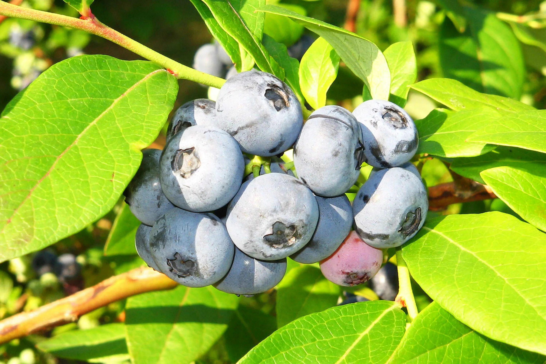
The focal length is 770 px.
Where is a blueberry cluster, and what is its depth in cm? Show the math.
Position in the image: (279, 199)
Endpoints: (129, 203), (417, 175)
Apparent size = √((417 − 129)² + (203 − 175)²) = 289 px
Actual size ≈ 5.0 cm
Depth = focal length × actual size ÷ apparent size = 770 × 5.0 ÷ 289 = 13.3 cm
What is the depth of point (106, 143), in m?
0.130
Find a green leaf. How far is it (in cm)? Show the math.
Position in the image: (348, 51)
Endpoints: (267, 5), (389, 81)
Apparent size = √((389 − 267)² + (81 − 5)²) = 144 px
Actual size ≈ 2.8 cm
Depth = focal length × actual size ÷ apparent size = 770 × 2.8 ÷ 144 = 15.0 cm
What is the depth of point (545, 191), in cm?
14.1
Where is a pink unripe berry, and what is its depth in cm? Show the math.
Position in the image: (352, 262)
Endpoints: (322, 274), (381, 250)
Apparent size = √((381 − 322)² + (274 − 250)²) = 64 px
Actual size ≈ 1.2 cm
Depth = focal length × actual size ÷ apparent size = 770 × 1.2 ÷ 64 = 14.4 cm
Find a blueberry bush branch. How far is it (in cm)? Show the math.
Position in the image: (457, 194)
Endpoints: (428, 198), (491, 190)
Apparent size = √((491 − 428)² + (198 − 190)²) = 64 px
Actual size ≈ 1.5 cm
Depth = focal length × actual size ÷ apparent size = 770 × 1.5 ÷ 64 = 18.0 cm
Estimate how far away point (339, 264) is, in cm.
14.9
